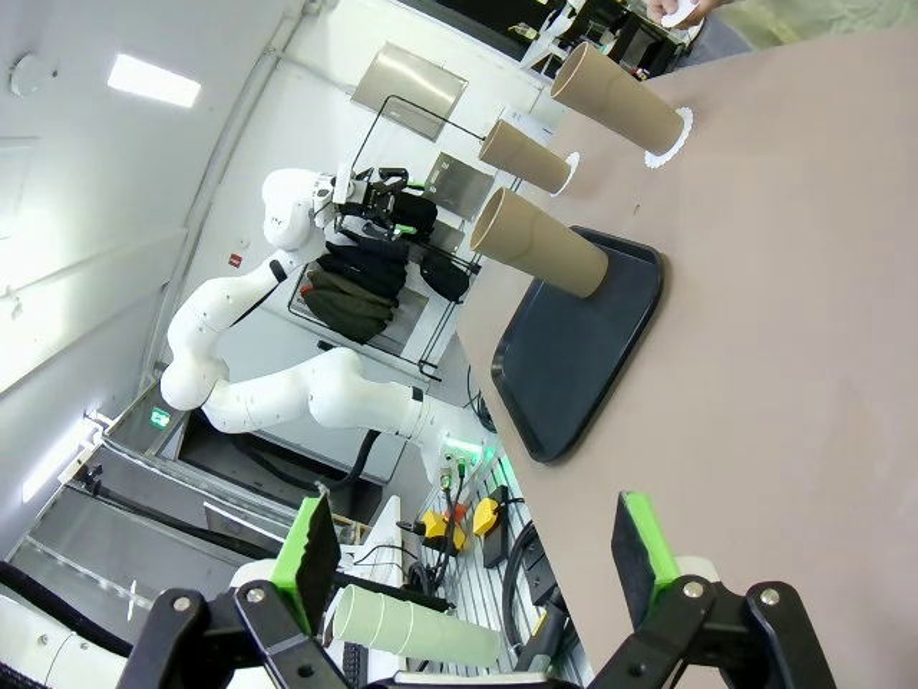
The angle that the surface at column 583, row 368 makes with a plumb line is 89°.
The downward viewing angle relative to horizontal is 15°.
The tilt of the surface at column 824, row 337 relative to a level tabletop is 0°.
